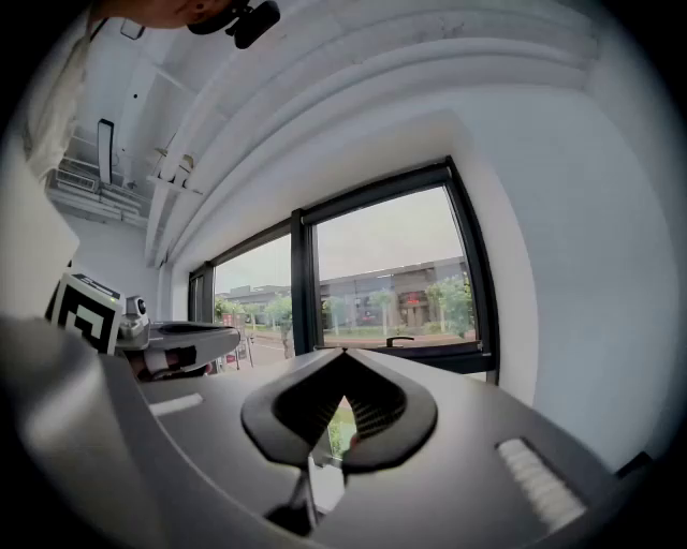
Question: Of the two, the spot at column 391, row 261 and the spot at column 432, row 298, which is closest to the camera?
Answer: spot at column 432, row 298

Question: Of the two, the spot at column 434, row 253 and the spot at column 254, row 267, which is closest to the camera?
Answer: spot at column 434, row 253

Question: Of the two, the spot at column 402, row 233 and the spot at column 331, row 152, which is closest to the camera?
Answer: spot at column 331, row 152

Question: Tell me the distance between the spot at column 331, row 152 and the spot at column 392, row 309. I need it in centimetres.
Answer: 73.0

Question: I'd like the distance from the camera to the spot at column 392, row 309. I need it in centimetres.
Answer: 69.4

